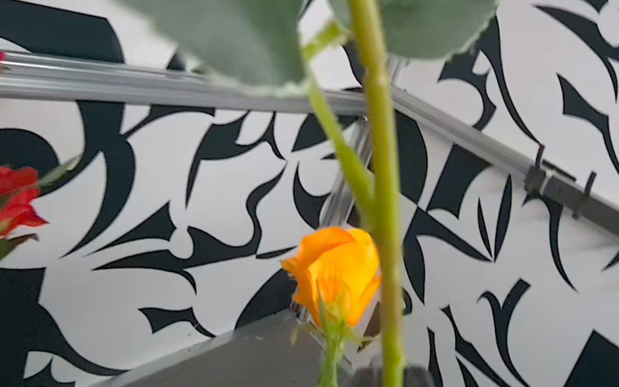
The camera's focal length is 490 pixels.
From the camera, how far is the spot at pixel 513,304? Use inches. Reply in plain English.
The spot at pixel 513,304 has a depth from the camera of 29.9 inches.

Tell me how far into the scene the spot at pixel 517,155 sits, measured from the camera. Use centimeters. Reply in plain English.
Measured from the camera, the spot at pixel 517,155 is 71.6 centimeters away.

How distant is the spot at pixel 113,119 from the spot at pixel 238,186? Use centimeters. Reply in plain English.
The distance separating the spot at pixel 238,186 and the spot at pixel 113,119 is roughly 23.3 centimeters.

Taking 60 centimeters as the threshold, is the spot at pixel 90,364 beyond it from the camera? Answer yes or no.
Yes

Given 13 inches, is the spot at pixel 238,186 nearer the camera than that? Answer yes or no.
No

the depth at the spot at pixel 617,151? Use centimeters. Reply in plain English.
The distance between the lens and the spot at pixel 617,151 is 63.5 centimeters.

